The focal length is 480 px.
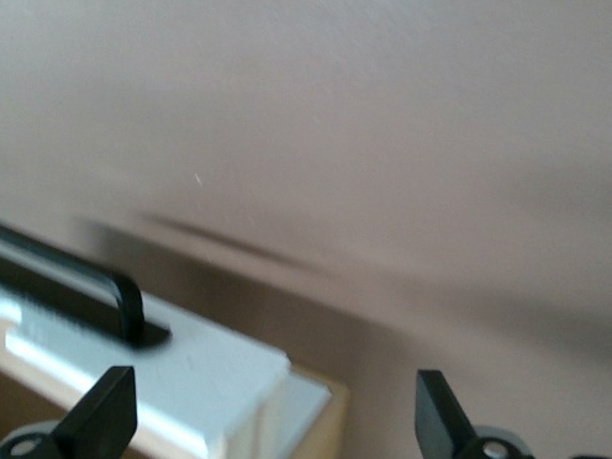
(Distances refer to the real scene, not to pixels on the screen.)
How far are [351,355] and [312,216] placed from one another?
119mm

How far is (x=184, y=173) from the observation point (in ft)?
1.352

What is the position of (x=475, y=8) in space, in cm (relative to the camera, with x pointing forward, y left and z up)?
(27.9, -10.2, 13.4)

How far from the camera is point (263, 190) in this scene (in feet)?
1.252

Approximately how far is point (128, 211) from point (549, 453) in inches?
15.76

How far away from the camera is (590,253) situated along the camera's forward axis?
292 millimetres

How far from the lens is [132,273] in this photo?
477mm

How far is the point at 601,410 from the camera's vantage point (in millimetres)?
317

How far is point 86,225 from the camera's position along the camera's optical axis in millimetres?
488

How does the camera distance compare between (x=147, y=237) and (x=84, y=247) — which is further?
(x=84, y=247)

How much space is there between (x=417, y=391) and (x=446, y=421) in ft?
0.090

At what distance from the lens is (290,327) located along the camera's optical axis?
40.9 cm

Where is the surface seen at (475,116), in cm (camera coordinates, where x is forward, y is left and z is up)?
(29.7, -10.7, 7.2)

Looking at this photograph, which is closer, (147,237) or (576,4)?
(576,4)

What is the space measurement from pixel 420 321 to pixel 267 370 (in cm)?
13.8

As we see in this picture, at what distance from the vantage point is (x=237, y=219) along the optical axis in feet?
1.315

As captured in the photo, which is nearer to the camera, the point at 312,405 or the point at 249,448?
the point at 249,448

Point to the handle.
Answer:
[51, 265]
